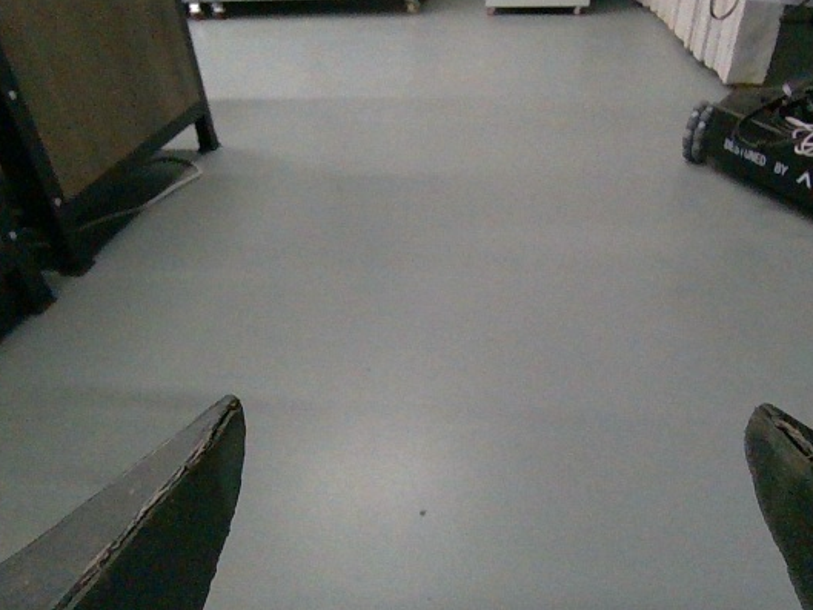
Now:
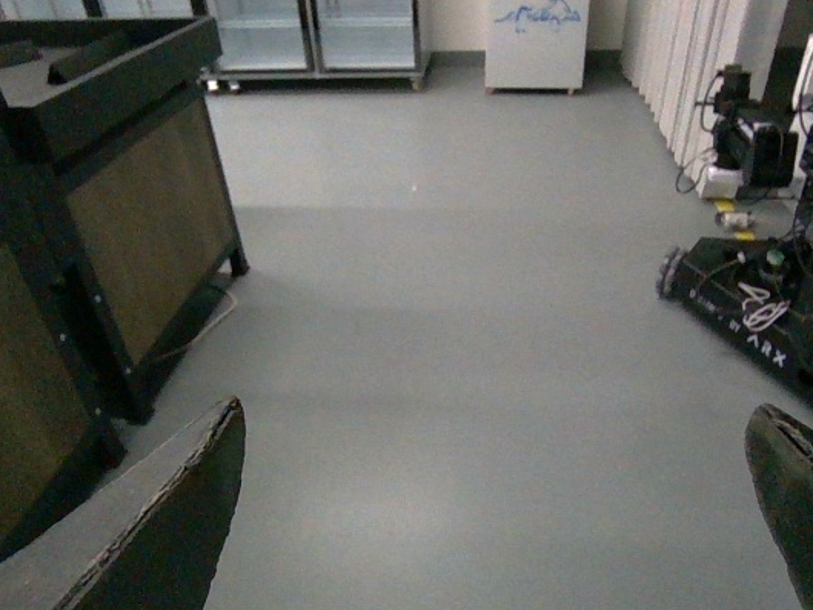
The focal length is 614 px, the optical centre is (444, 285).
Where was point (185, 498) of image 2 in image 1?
on the gripper
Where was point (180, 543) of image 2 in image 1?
on the gripper
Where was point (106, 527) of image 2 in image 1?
on the gripper
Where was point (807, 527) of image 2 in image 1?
on the gripper
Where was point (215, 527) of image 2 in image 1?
on the gripper
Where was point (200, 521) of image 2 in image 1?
on the gripper
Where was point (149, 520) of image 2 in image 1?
on the gripper
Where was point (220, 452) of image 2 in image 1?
on the gripper
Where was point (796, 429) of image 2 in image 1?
on the gripper
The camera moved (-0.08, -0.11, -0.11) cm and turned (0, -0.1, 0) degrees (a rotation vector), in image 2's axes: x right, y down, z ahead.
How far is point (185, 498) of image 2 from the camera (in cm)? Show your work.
Same point in image 1: it moves with the camera, so can't triangulate
Depth ≈ 8.0 cm
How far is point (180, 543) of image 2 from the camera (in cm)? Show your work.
Same point in image 1: it moves with the camera, so can't triangulate
Depth ≈ 7.9 cm
